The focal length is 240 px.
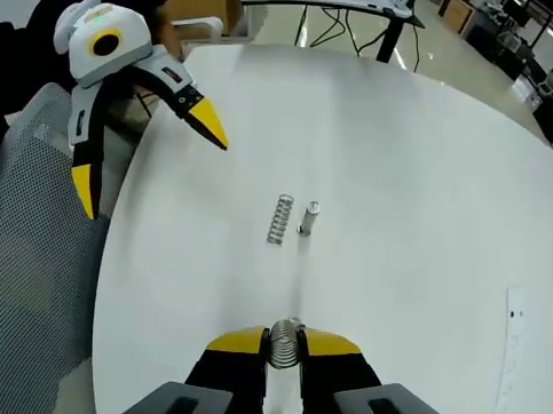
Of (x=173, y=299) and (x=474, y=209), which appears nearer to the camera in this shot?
(x=173, y=299)

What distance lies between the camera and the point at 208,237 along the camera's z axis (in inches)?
9.72

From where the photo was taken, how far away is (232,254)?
240 millimetres

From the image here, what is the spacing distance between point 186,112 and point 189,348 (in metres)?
0.22

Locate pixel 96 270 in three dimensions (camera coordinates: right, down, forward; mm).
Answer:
(-234, 77, 243)

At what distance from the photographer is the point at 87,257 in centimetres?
23.3

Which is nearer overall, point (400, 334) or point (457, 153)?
point (400, 334)

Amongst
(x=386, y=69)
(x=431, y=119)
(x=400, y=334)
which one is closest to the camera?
(x=400, y=334)

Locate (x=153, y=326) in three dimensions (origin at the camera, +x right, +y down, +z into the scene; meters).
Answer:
(-0.128, 0.121, 0.205)

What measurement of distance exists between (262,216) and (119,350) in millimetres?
225

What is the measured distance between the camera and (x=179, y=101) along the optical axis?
180mm

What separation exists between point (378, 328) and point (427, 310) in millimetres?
68

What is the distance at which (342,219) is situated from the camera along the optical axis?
0.26 metres

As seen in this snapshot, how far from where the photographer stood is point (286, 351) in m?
0.10

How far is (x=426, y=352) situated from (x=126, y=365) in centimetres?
33.6

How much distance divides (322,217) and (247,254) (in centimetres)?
8.9

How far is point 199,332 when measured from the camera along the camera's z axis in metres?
0.21

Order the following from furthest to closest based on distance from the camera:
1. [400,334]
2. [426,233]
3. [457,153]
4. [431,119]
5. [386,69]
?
1. [386,69]
2. [431,119]
3. [457,153]
4. [426,233]
5. [400,334]

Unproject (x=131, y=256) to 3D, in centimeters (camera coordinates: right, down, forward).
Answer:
(-16.4, 5.3, 23.4)

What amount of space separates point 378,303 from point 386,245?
0.07 metres

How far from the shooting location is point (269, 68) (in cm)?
36.8

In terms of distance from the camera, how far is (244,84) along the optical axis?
34.7 cm

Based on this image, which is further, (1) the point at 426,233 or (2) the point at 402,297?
(1) the point at 426,233
